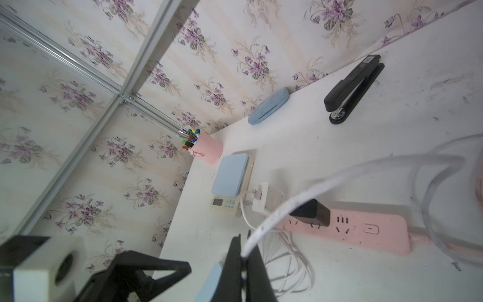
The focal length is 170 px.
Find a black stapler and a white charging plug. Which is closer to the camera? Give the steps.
Black stapler: at (346, 95), depth ≈ 34.9 cm
White charging plug: at (265, 203), depth ≈ 31.4 cm
Depths: 31.4 < 34.9
Closer: white charging plug
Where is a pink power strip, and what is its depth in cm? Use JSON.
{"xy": [374, 231], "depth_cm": 23.2}
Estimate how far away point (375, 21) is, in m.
0.389
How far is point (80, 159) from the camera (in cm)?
60.3
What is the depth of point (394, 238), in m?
0.217
